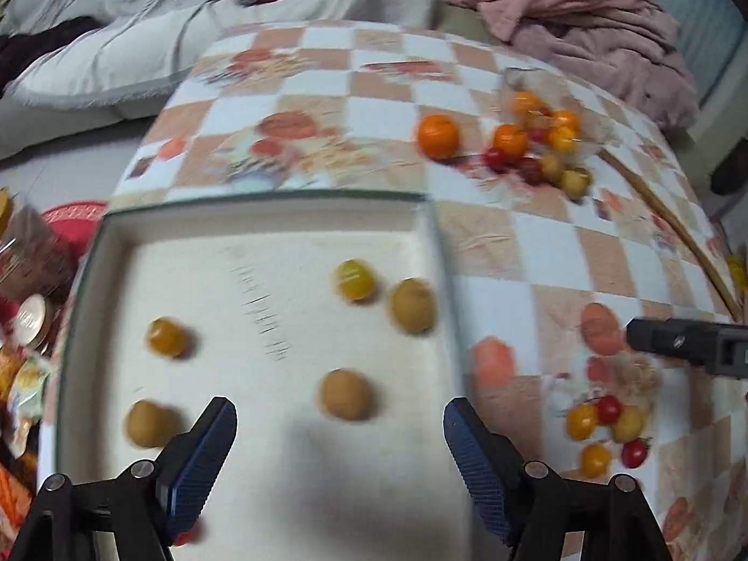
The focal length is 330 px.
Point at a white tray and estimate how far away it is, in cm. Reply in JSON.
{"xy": [337, 530], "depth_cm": 14.1}
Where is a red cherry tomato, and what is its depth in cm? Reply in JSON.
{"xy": [607, 406], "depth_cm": 15.6}
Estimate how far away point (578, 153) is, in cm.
22.6
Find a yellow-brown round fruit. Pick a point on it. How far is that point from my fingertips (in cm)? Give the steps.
Where the fingertips would meet: pixel (338, 399), depth ≈ 13.1 cm
Yellow-brown round fruit: pixel (412, 298), depth ≈ 16.6 cm
Ahead = object depth − fingertip depth = 16.6 − 13.1 = 3.5 cm
Right of the fingertips ≈ 3.7 cm
Down from the fingertips ≈ -4.2 cm
Total distance = √(ahead² + right² + down²) = √(3.5² + 3.7² + (-4.2)²) = 6.6 cm
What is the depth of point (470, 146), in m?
0.251
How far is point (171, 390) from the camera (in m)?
0.163
